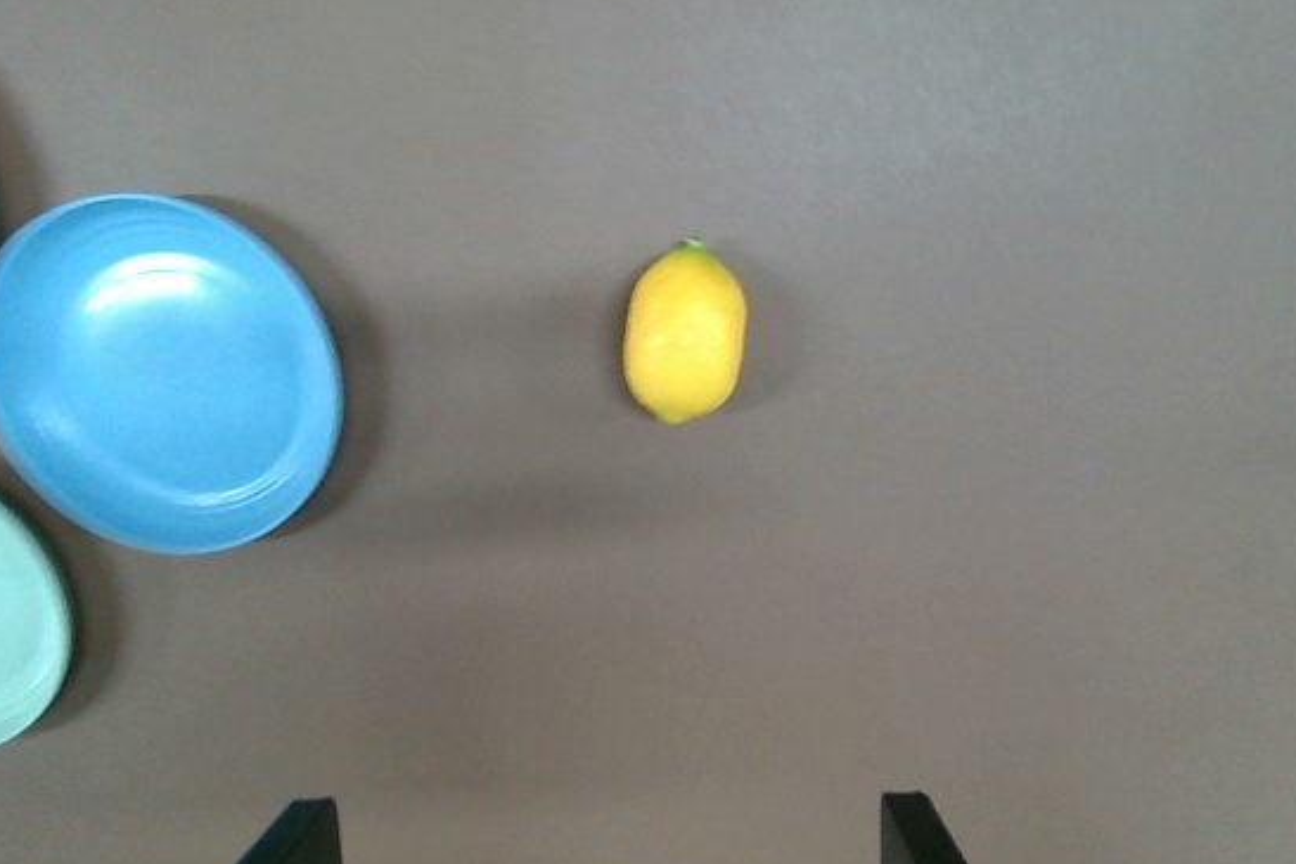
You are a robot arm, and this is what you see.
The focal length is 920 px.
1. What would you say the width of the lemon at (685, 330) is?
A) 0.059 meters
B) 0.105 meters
A) 0.059 meters
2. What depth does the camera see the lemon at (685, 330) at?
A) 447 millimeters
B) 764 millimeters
A) 447 millimeters
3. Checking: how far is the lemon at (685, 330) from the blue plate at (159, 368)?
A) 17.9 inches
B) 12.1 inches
B) 12.1 inches
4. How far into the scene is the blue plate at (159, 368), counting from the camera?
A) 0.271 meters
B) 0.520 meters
B) 0.520 meters
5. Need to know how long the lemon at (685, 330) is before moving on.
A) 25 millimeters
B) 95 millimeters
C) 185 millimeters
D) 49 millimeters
B) 95 millimeters
